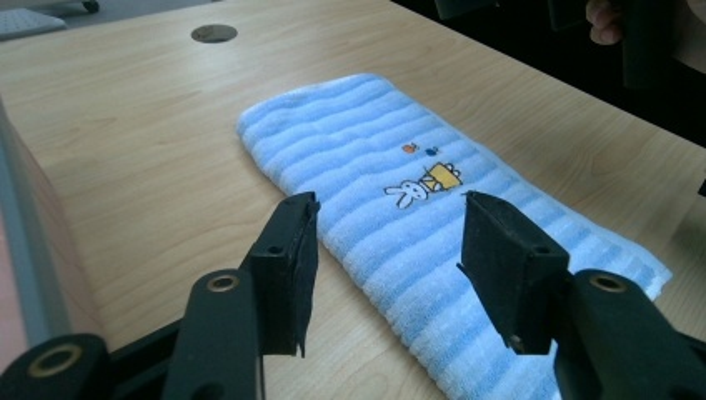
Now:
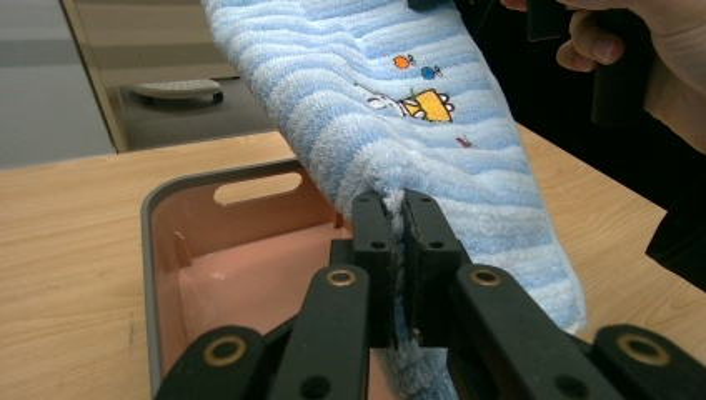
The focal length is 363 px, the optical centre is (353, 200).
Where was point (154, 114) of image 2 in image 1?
out of view
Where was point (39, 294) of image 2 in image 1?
out of view
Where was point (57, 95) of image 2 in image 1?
out of view
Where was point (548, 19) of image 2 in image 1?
moved
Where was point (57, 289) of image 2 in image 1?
out of view
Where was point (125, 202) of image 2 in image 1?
out of view
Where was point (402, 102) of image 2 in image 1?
moved
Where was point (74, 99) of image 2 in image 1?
out of view
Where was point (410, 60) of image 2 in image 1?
moved
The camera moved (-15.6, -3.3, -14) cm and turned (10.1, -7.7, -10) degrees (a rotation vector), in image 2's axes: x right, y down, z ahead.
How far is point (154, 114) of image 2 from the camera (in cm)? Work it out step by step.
Same point in image 1: out of view, so can't triangulate
Estimated depth ≈ 171.6 cm
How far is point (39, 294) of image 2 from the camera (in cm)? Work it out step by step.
Same point in image 1: out of view, so can't triangulate
Estimated depth ≈ 30.3 cm
